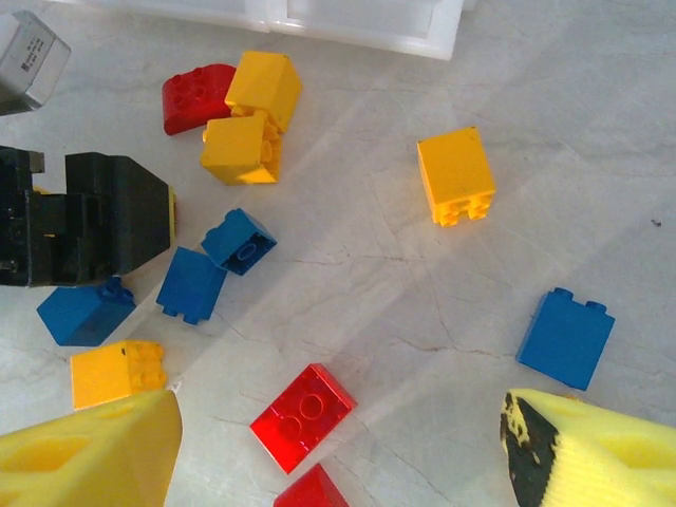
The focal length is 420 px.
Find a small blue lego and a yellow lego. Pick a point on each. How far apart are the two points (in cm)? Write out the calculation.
Small blue lego: at (568, 332), depth: about 20.1 cm
Yellow lego: at (458, 182), depth: about 21.4 cm
Difference in the image plane: about 9.0 cm
Depth difference = 21.4 - 20.1 = 1.3 cm
Distance = sqrt(difference in the image plane^2 + depth difference^2) = sqrt(9.0^2 + 1.3^2) = 9.1 cm
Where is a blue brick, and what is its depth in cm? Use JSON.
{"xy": [80, 316], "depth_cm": 25.0}
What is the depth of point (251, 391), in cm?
24.7
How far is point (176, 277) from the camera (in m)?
0.258
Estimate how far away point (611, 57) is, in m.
0.241
